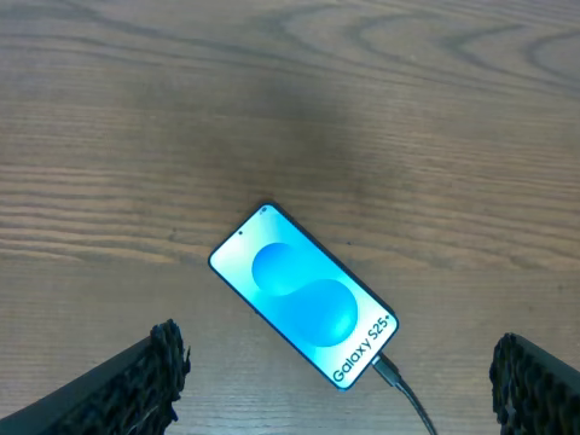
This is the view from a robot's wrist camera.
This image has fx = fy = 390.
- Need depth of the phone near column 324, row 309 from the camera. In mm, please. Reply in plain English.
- From the viewpoint of this photo, the phone near column 324, row 309 is 324 millimeters away.
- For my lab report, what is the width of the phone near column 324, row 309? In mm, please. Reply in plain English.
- The physical width of the phone near column 324, row 309 comes out to 76 millimeters.
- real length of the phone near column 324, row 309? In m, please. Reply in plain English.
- Measured along its longest side, the phone near column 324, row 309 is about 0.155 meters.
